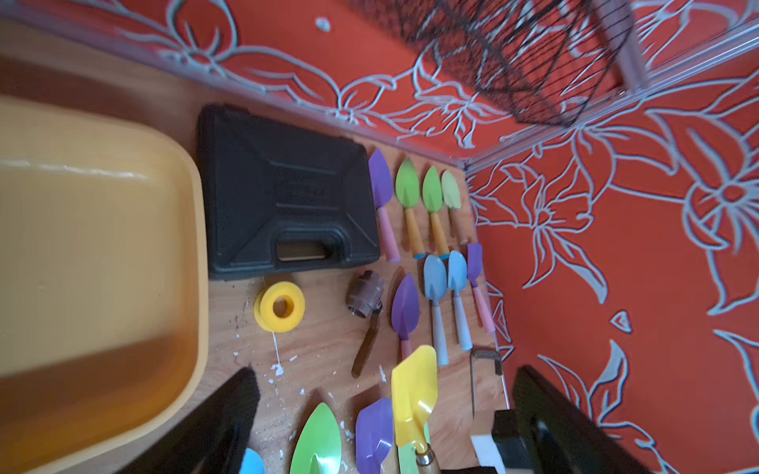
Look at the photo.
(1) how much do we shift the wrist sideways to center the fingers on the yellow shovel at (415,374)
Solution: Right by 3.6 centimeters.
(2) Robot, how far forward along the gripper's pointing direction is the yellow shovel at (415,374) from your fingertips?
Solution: 14.0 centimeters.
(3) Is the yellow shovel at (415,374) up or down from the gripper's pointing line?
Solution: Down.
